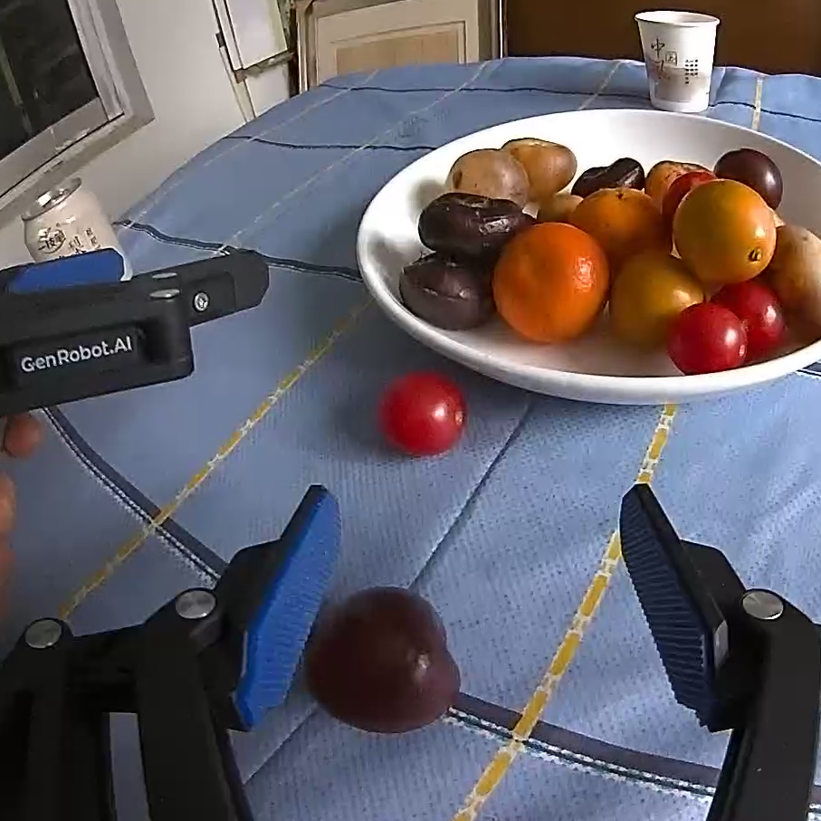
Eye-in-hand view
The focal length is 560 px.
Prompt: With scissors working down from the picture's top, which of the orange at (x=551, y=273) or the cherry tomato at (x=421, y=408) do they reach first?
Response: the orange

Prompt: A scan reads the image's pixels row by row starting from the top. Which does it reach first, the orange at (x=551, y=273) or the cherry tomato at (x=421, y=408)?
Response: the orange

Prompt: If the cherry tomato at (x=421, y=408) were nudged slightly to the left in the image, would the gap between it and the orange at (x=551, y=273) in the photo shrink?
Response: no

